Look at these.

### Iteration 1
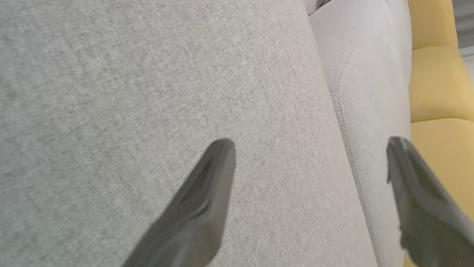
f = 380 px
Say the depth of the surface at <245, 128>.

22.2 centimeters

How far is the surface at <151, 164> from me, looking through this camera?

16.3 centimeters


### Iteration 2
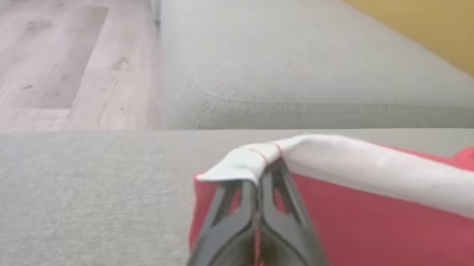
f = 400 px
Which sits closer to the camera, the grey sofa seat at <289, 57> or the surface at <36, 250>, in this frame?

The surface at <36, 250>

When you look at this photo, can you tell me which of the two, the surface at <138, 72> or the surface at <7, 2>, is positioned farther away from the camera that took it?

The surface at <7, 2>

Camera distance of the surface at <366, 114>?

58.2 centimeters


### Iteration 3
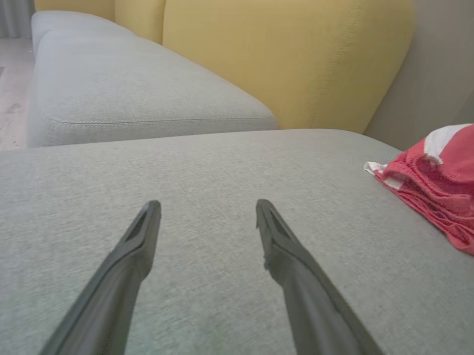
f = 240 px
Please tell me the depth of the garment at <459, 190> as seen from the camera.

26.7 centimeters

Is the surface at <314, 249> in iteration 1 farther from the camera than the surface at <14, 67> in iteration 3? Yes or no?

No

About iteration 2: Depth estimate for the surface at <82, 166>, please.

31.2 centimeters

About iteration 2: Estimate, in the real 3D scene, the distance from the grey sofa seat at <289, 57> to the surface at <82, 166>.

41.0 centimeters

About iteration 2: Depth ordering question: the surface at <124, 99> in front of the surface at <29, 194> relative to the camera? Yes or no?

No

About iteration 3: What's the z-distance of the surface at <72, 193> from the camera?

17.5 centimeters

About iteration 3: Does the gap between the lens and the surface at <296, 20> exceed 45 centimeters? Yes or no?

Yes

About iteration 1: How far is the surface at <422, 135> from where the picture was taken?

152.7 centimeters

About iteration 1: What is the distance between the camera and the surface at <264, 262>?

22.2 centimeters

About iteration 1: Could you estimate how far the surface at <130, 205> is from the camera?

15.3 centimeters

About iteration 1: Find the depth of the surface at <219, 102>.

20.6 centimeters

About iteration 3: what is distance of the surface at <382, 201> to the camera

28.1 centimeters

